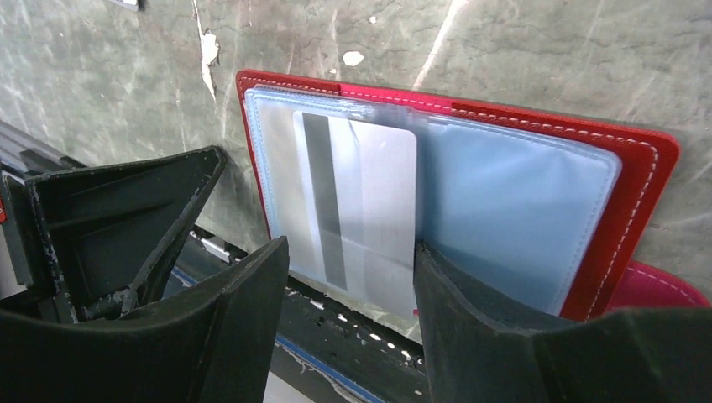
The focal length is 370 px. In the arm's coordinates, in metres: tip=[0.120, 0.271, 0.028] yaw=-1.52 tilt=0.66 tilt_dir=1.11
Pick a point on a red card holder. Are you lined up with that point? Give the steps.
Red card holder: at (646, 149)
Where the gripper would land if it went straight down: (359, 235)
Gap right in the picture ~ 0.083 m
Gap up in the picture ~ 0.057 m
Picture right, in the arm's axes = (cos(yaw), sin(yaw)) = (cos(-1.52), sin(-1.52)) = (0.051, -0.999)
Picture up, in the arm's axes = (-sin(yaw), cos(yaw)) = (0.999, 0.051)
Move = gap right * picture right + gap up * picture up = 0.083 * (0.051, -0.999) + 0.057 * (0.999, 0.051) = (0.061, -0.080) m
Goal = tip + move = (0.120, 0.271) + (0.061, -0.080) = (0.181, 0.191) m
Length of the move = sqrt(0.061**2 + (-0.080)**2) = 0.101 m
Lined up (within 0.02 m)? 0.101 >= 0.02, so no
